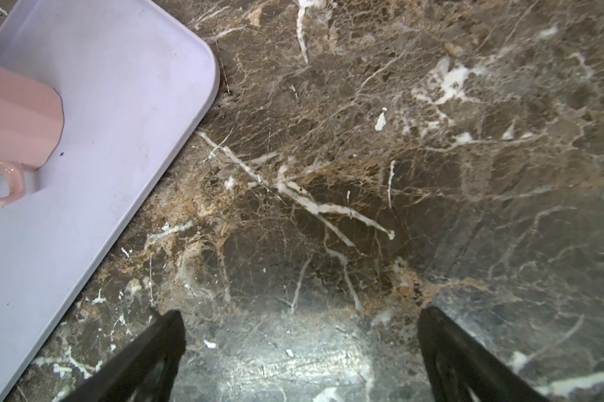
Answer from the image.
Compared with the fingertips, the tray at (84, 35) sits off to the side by 0.213 m left.
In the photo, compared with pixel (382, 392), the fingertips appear higher.
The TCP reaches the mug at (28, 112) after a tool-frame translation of 0.238 m left, 0.043 m up and 0.156 m forward.
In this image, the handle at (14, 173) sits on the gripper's left.
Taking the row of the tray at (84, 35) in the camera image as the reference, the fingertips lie below it.
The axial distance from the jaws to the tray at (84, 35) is 0.216 m.
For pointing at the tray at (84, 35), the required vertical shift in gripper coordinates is up.
